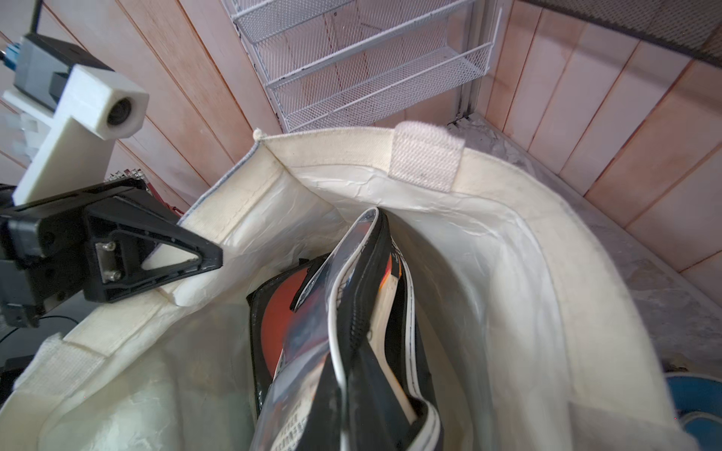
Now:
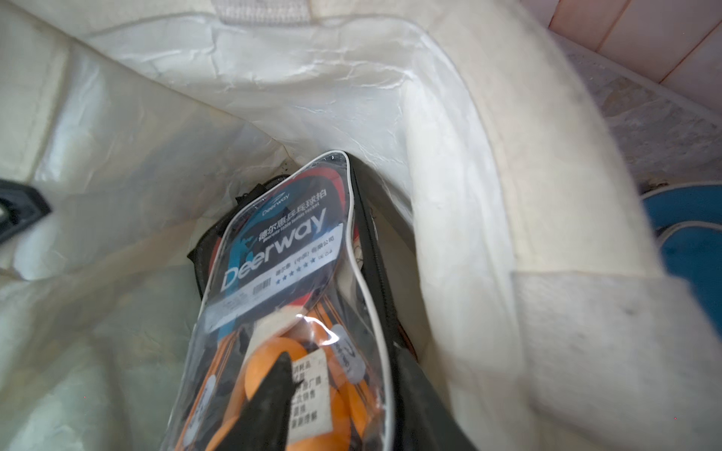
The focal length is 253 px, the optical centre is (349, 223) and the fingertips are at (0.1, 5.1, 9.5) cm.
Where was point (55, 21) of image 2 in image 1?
[285, 159]
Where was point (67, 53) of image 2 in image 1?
[279, 174]
